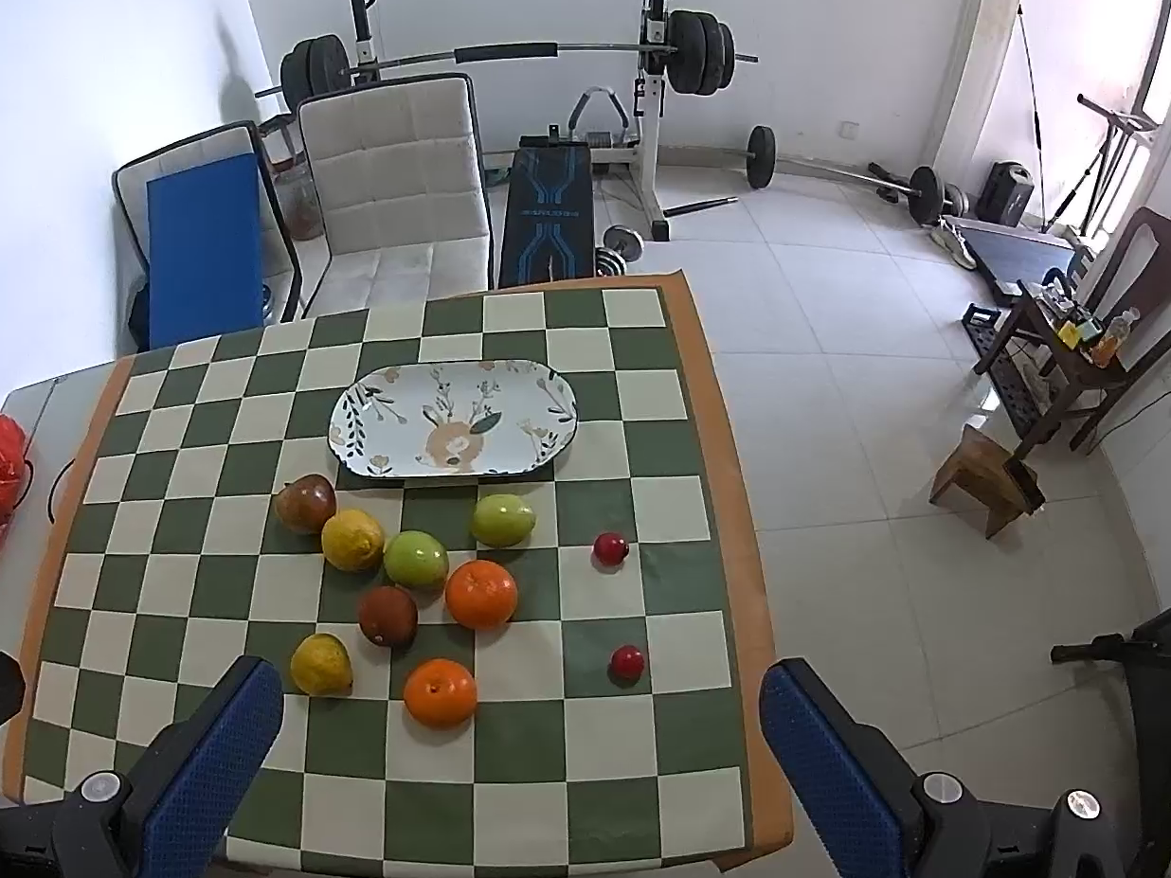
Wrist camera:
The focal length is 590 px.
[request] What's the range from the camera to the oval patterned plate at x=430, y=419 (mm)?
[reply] about 647 mm
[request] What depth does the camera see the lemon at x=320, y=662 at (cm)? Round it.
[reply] about 47 cm
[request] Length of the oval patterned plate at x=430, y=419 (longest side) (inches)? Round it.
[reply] about 11 in
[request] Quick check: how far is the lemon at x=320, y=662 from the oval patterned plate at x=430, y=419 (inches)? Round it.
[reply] about 12 in
